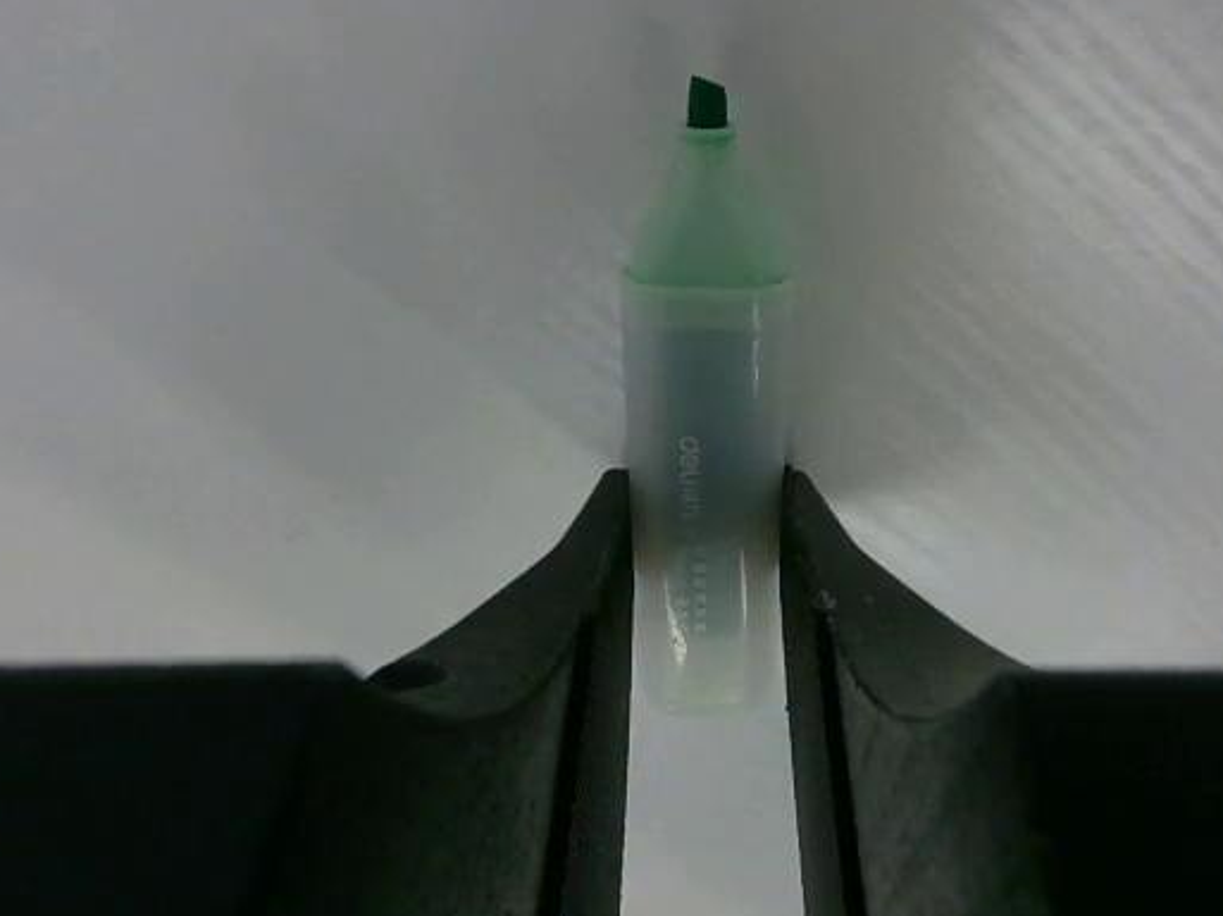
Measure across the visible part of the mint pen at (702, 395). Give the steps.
True size ≈ 2.3 cm
Opposite edges: (625, 395), (785, 395)
Size in the image = 785 - 625 = 160 px
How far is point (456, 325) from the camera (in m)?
0.148
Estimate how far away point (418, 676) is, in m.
0.072
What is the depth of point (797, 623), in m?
0.115
